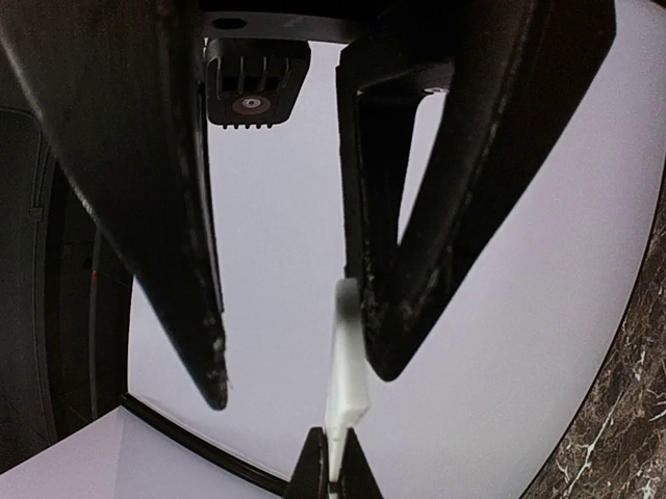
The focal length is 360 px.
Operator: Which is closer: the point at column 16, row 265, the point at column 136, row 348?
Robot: point at column 136, row 348
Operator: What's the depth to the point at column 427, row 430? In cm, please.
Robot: 58.1
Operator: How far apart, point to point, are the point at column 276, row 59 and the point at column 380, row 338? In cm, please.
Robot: 9.8
